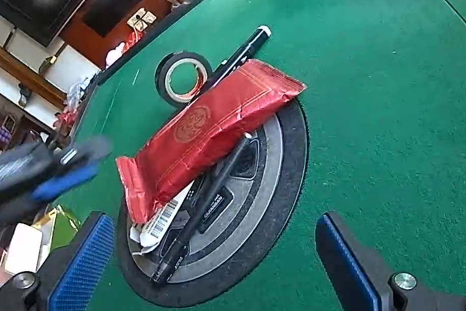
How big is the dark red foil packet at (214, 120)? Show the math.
Real size: about 16.7 cm
Endpoints: (125, 195), (276, 69)
Apparent size = sqrt((276 - 125)^2 + (195 - 69)^2) = 197 px
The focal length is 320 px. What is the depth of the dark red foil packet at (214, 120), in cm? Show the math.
Depth = focal length * real size / apparent size = 320 * 16.7 / 197 = 27.1 cm
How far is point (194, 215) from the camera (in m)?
0.25
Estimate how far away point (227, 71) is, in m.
0.31
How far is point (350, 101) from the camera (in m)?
0.20
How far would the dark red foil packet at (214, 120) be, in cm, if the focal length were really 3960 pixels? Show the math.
Depth = focal length * real size / apparent size = 3960 * 16.7 / 197 = 335.7 cm
